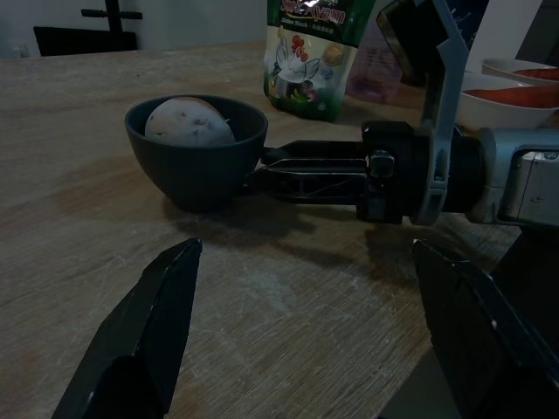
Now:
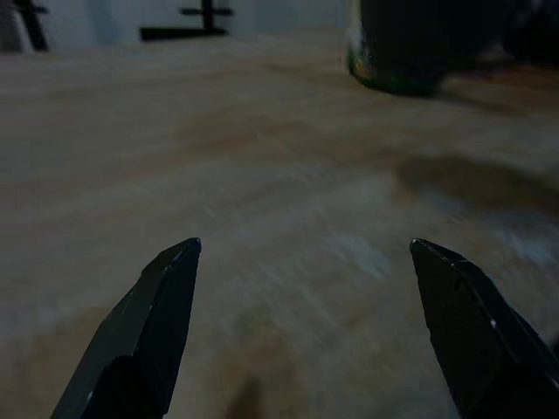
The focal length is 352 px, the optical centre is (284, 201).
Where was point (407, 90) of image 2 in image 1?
[313, 115]
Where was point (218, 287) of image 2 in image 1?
hidden
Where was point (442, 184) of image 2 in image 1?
[343, 212]
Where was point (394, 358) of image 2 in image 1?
[301, 392]
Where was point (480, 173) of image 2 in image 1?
hidden
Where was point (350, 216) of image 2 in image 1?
[262, 252]
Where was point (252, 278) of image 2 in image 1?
hidden
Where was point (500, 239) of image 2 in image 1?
[391, 263]
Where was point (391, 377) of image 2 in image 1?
[299, 411]
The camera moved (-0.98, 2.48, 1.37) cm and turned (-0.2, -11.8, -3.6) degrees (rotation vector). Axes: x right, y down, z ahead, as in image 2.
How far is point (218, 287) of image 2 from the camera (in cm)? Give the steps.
Same point in image 1: hidden, so can't triangulate
Estimated depth ≈ 16.9 cm
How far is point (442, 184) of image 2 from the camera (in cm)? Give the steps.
Same point in image 1: (343, 212)
Lens distortion: small
Without the rotation = (343, 212) rotated by (0.2, 11.8, 3.6) degrees = (420, 218)
Disparity in y = 218 - 184 = 34 px
Pixels from centre = 218 - 201 = 17 px
Depth = (focal length * move down - pixels from centre * move ahead) / disparity = (352 * 2.48 - 17 * 1.37) / 34 = (872.96 - 23.29) / 34 = 849.67 / 34 = 25.0 cm
